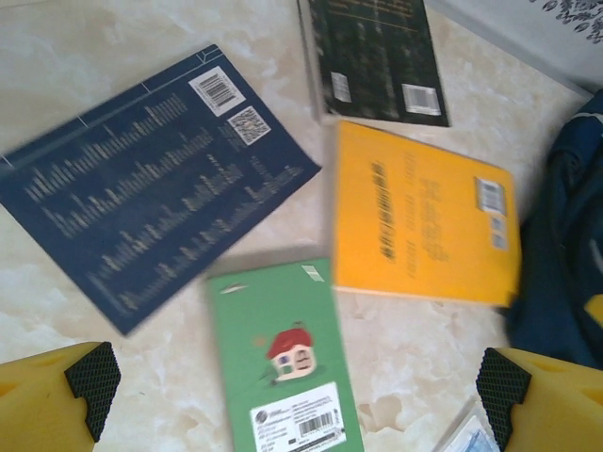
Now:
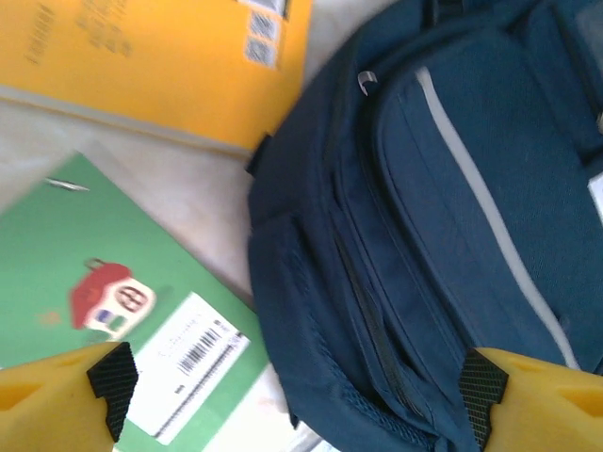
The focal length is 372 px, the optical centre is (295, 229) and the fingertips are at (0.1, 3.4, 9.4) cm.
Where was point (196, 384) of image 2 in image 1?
[301, 445]
